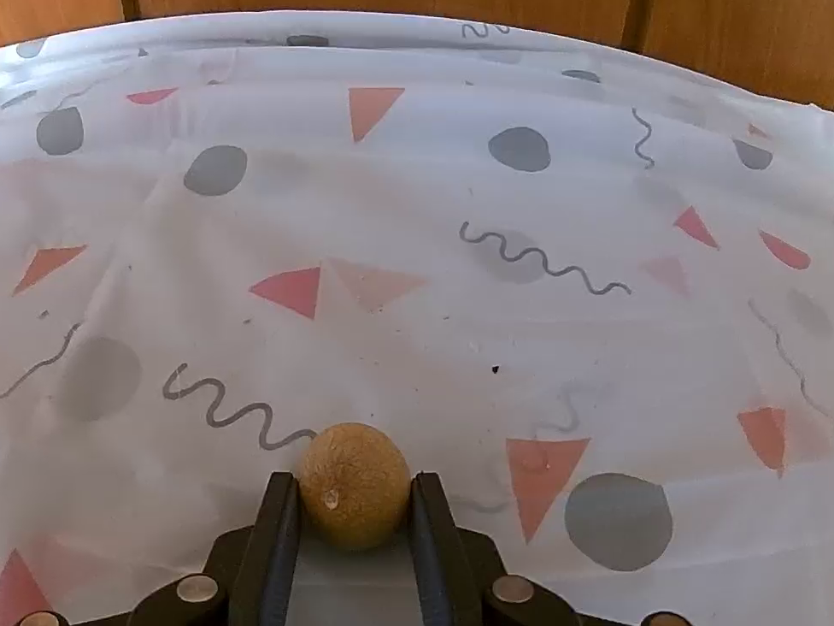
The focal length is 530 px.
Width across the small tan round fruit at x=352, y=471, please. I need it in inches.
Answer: 1.0 in
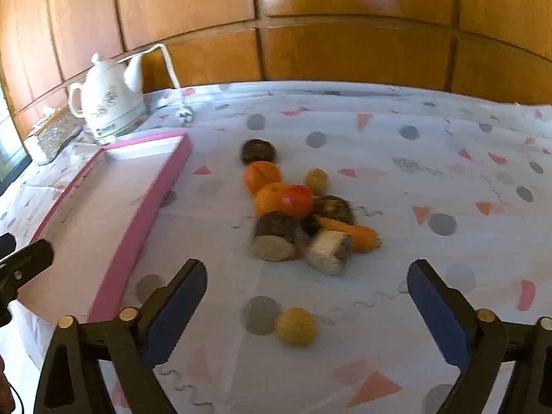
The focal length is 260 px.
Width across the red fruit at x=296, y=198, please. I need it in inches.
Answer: 1.1 in
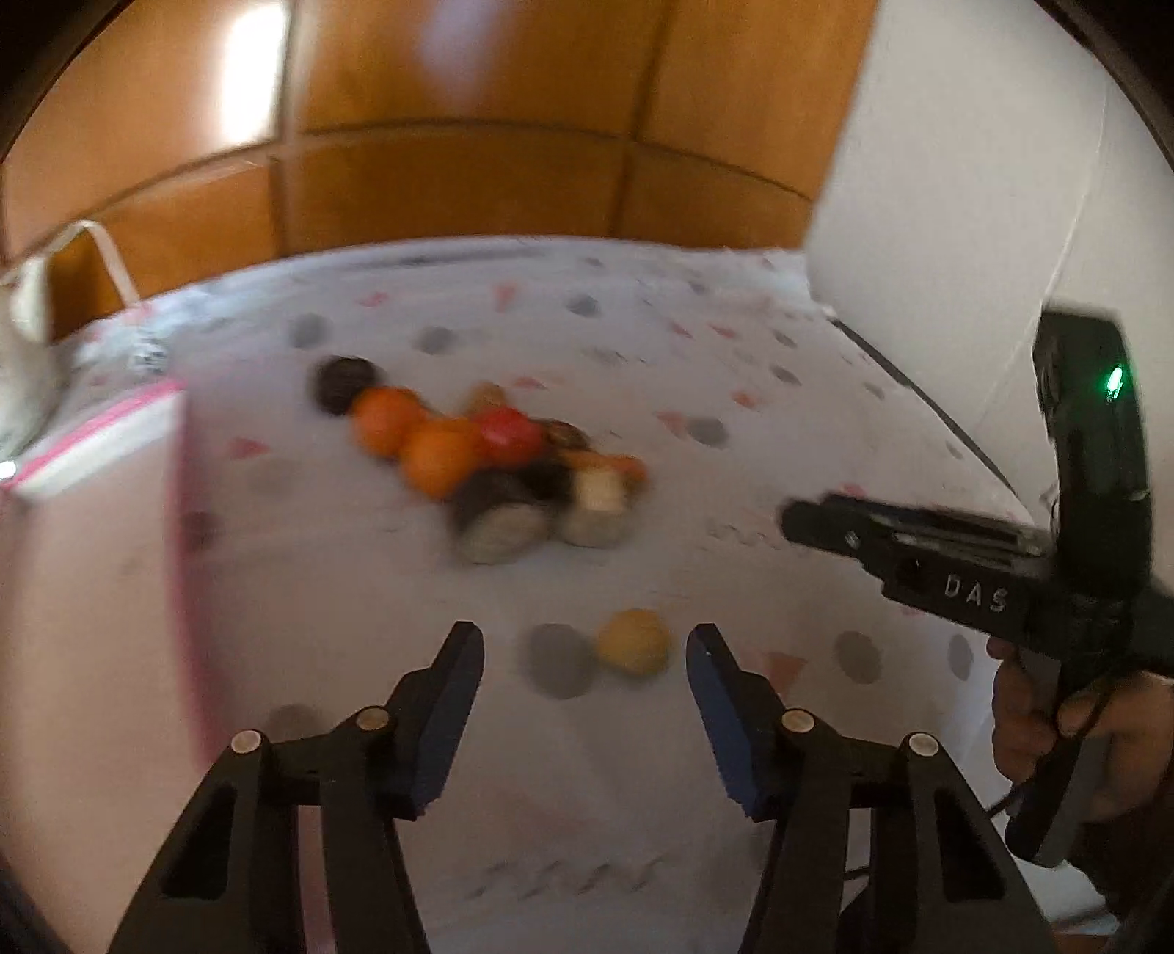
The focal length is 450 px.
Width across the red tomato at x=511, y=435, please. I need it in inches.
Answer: 0.9 in
